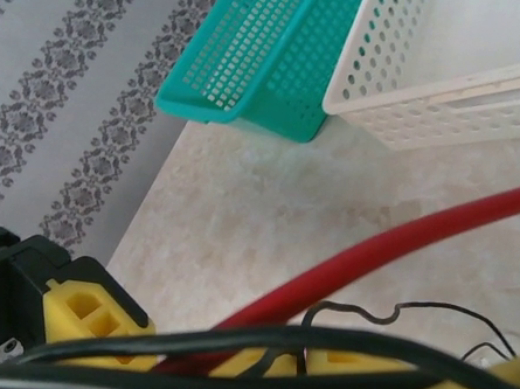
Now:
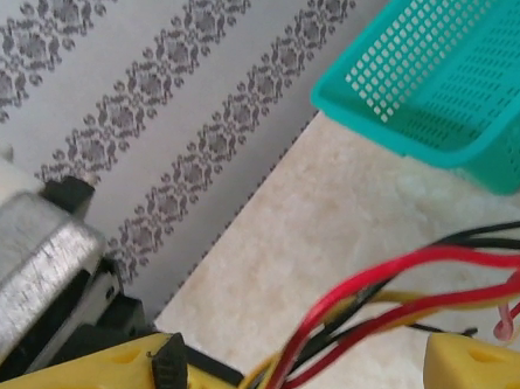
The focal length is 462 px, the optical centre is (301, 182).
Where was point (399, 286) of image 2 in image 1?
[240, 238]
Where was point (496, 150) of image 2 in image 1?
[269, 101]
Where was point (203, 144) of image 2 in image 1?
[87, 168]
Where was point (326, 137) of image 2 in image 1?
[192, 140]
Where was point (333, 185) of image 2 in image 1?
[198, 175]
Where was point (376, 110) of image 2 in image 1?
[219, 103]
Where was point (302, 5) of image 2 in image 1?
[157, 31]
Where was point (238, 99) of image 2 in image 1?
[113, 123]
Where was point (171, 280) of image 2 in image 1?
hidden
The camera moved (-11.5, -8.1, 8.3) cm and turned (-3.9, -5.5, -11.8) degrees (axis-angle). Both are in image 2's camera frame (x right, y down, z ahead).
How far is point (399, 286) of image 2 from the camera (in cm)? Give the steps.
In image 1: (240, 238)
Lens distortion: small
Without the rotation = (240, 238) rotated by (3.9, 5.5, 11.8) degrees = (278, 197)
Parallax in x = 278 - 399 = -121 px
Pixels from centre = 278 - 301 = -23 px
Depth = (focal length * move right - pixels from centre * move ahead) / parallax = (462 * (-11.5) - (-23) * 8.3) / (-121) = (-5313 - (-190.9)) / (-121) = -5122.1 / (-121) = 42.3 cm
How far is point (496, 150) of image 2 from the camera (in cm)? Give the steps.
In image 1: (269, 101)
Lens distortion: small
Without the rotation = (269, 101) rotated by (3.9, 5.5, 11.8) degrees = (334, 68)
Parallax in x = 334 - 496 = -162 px
Pixels from centre = 334 - 301 = 33 px
Depth = (focal length * move right - pixels from centre * move ahead) / parallax = (462 * (-11.5) - 33 * 8.3) / (-162) = (-5313 - 273.9) / (-162) = -5586.9 / (-162) = 34.5 cm
